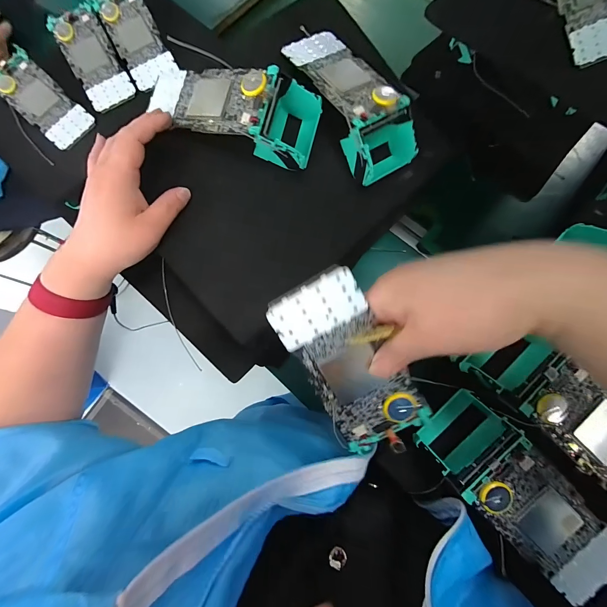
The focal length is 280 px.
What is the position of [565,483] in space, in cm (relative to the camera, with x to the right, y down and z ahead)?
(20.8, 14.3, 22.2)

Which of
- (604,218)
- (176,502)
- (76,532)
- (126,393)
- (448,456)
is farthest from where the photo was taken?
(126,393)

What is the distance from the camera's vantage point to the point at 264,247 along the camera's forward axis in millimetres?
313

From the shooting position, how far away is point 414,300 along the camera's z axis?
163 mm

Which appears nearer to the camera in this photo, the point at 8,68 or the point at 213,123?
the point at 213,123

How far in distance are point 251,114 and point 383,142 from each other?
15.3 centimetres

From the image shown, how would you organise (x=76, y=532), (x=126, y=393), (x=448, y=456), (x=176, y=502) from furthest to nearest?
(x=126, y=393)
(x=448, y=456)
(x=176, y=502)
(x=76, y=532)

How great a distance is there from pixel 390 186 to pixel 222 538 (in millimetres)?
349

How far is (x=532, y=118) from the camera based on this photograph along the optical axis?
0.38 metres

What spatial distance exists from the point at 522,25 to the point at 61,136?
0.63 metres

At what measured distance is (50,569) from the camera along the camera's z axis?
0.15 meters

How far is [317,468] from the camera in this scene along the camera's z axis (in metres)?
0.21

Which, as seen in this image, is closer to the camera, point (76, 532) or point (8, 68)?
point (76, 532)

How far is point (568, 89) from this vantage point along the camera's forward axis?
1.123 feet

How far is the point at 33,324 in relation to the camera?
0.25 m

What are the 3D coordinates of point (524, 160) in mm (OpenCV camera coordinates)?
(323, -209, 409)

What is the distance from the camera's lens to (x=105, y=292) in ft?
0.91

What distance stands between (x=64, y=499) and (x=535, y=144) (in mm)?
632

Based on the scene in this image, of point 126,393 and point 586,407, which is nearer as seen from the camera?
point 586,407

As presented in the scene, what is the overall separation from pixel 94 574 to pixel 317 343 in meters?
0.19

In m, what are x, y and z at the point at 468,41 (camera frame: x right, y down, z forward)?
(0.222, -0.352, 0.376)

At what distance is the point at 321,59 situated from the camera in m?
0.30

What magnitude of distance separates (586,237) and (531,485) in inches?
8.79
